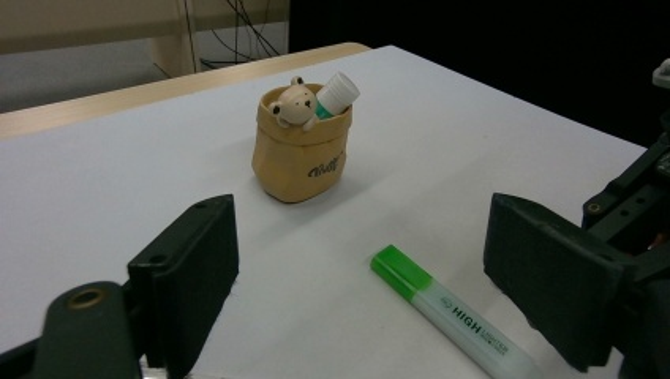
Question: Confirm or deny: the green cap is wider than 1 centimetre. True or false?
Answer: true

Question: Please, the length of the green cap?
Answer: ~3.8 centimetres

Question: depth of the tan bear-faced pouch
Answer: ~26.8 centimetres

